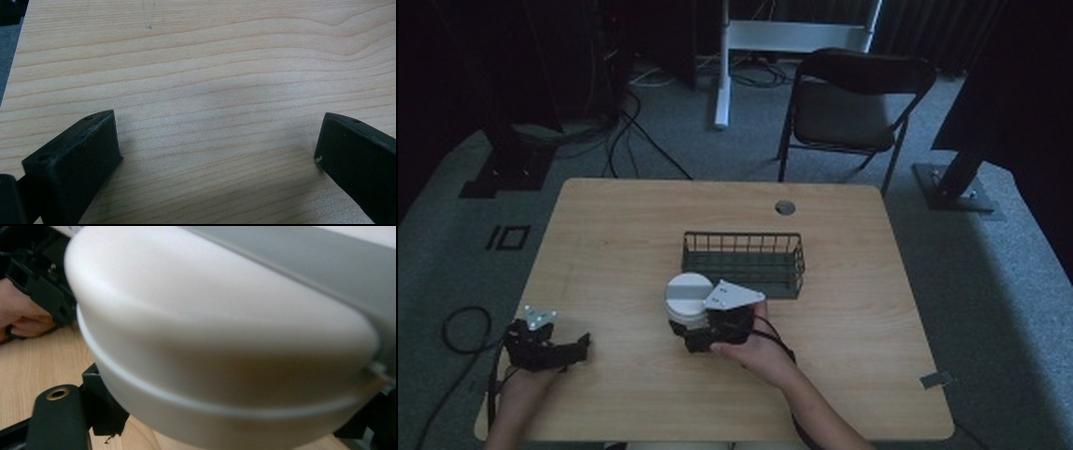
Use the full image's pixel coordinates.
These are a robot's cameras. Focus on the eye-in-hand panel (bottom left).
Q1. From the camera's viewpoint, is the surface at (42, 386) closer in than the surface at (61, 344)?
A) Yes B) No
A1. A)

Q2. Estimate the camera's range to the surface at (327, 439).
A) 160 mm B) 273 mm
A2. A)

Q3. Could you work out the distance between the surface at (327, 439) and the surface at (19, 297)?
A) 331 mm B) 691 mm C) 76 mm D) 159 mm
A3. A)

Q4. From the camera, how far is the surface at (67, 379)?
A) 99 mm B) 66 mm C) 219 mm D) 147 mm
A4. C)

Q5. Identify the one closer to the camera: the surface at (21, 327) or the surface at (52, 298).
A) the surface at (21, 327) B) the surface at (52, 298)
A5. B)

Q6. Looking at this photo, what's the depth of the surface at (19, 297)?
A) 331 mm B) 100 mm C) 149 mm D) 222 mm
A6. D)

